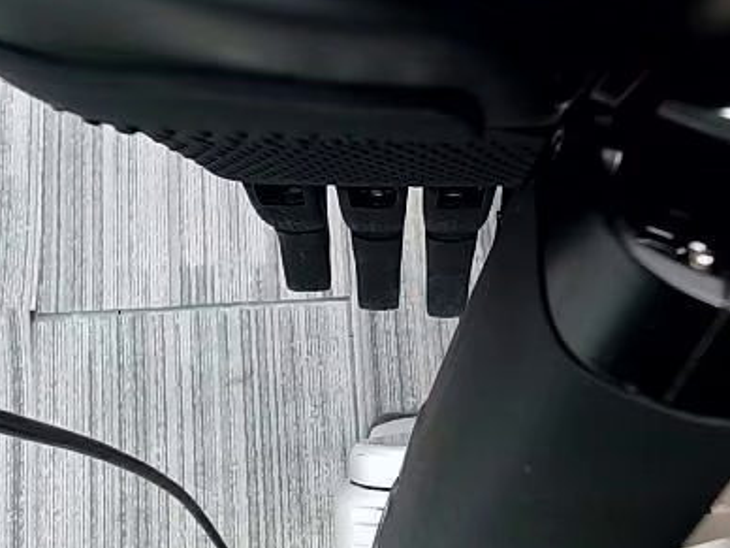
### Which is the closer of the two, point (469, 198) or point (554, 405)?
Point (554, 405).

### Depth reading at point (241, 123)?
0.069m.

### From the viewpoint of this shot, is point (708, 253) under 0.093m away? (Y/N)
Y.

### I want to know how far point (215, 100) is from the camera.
0.065m.

